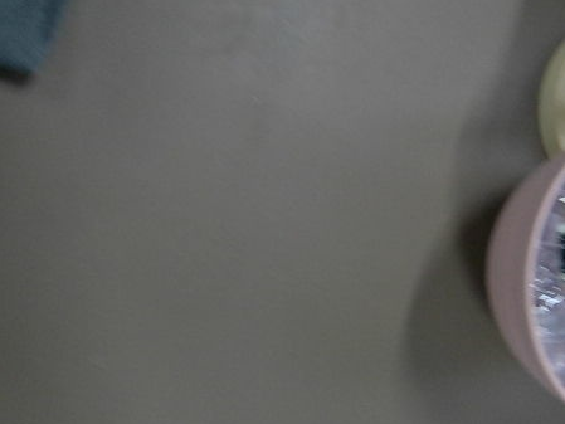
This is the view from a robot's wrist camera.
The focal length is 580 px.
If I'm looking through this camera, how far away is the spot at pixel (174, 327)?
37.4 cm, roughly.

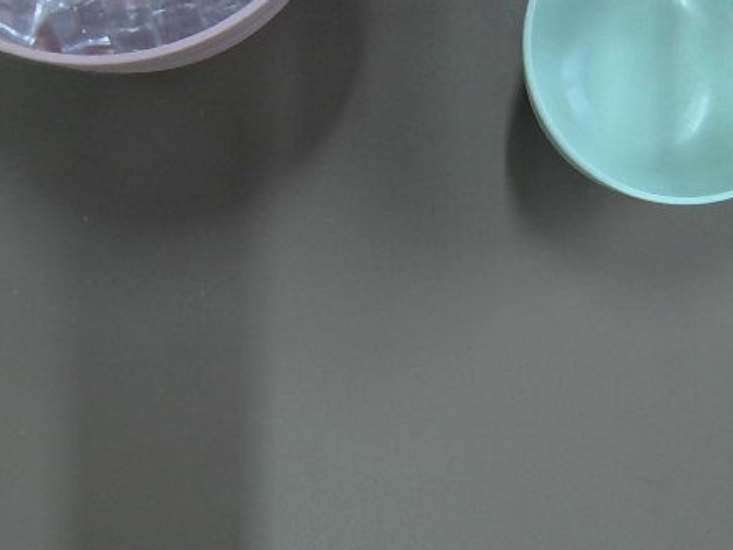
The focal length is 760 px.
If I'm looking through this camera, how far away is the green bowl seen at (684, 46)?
37.3 cm, roughly.

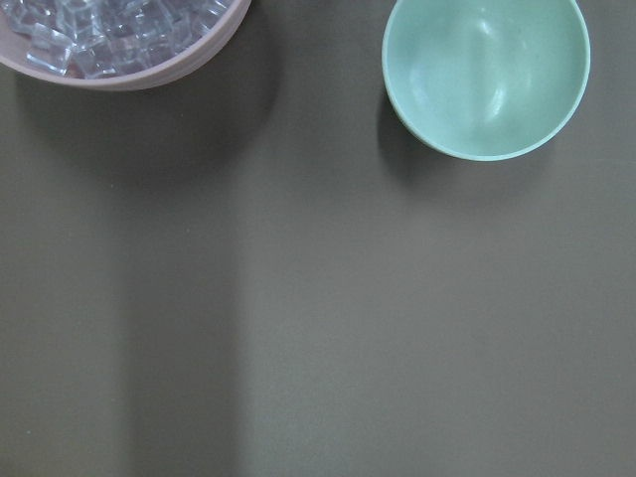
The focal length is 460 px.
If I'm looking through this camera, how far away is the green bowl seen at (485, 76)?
35.1 cm, roughly.

